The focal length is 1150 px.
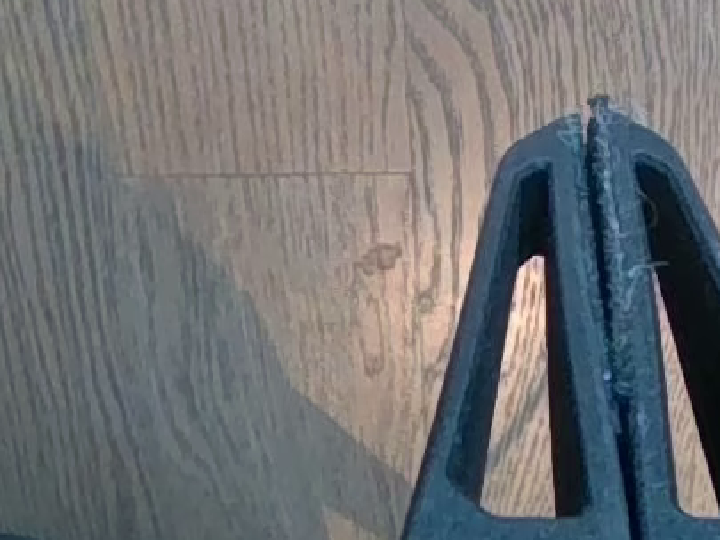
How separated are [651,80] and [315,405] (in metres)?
0.21

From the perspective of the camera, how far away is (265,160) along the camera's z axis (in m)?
0.48

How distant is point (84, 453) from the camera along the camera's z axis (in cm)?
55.9

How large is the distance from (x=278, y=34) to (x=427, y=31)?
5.9 cm

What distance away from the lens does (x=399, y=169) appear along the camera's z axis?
471 millimetres

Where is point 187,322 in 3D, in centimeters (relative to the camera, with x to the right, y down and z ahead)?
(-7.4, 2.3, 51.9)

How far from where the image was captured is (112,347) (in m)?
0.53

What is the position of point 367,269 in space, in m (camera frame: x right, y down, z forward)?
(0.004, -0.001, 0.494)

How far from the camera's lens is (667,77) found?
436mm

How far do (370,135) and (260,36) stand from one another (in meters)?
0.06

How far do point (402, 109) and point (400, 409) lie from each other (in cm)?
14.4

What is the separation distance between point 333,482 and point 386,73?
0.663 ft

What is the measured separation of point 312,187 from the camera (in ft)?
1.58

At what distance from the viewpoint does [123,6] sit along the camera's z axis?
0.46 m

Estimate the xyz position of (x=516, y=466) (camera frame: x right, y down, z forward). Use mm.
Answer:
(73, 90, 529)

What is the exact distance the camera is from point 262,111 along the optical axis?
46.8 centimetres

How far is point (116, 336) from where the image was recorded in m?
0.53

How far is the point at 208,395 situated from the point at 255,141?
0.13 meters
